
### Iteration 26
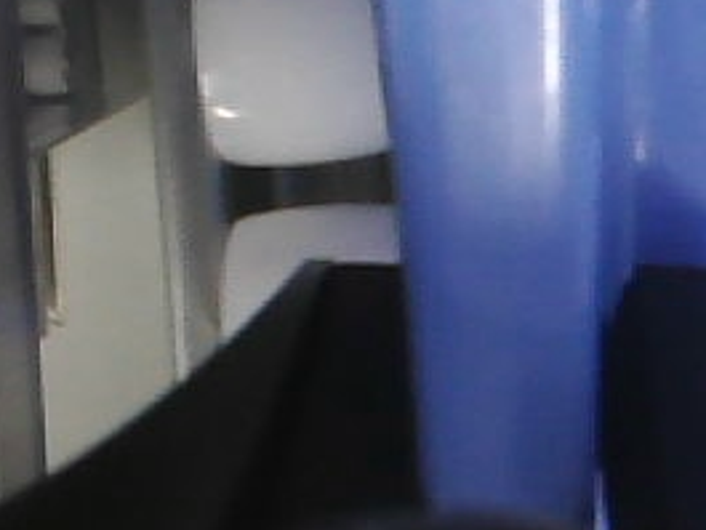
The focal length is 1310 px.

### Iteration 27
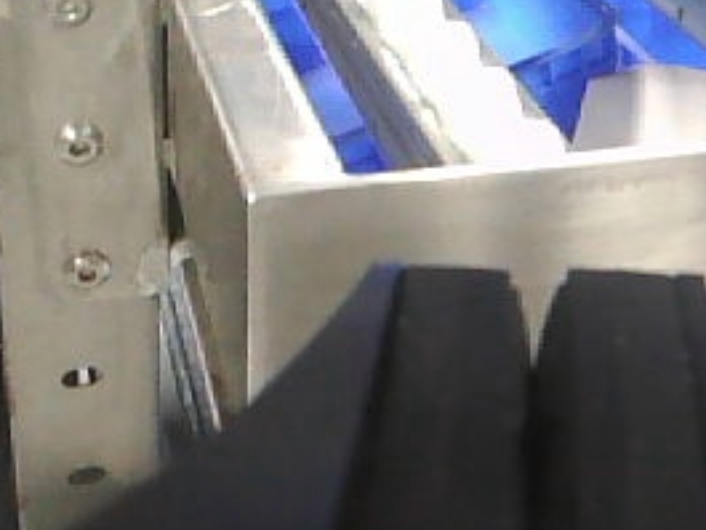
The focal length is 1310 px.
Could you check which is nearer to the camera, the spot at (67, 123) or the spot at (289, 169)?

spot at (289, 169)

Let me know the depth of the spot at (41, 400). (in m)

0.447

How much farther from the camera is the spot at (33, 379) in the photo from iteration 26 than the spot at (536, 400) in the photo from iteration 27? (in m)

0.096

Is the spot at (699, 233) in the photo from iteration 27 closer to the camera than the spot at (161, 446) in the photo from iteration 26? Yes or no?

no

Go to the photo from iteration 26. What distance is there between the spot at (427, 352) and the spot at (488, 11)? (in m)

0.024

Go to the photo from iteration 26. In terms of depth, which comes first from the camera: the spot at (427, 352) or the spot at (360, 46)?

spot at (427, 352)

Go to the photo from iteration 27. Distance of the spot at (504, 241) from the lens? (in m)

0.314

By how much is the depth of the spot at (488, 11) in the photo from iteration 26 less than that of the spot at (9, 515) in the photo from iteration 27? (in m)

0.397

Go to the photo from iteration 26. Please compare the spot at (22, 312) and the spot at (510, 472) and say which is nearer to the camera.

spot at (510, 472)

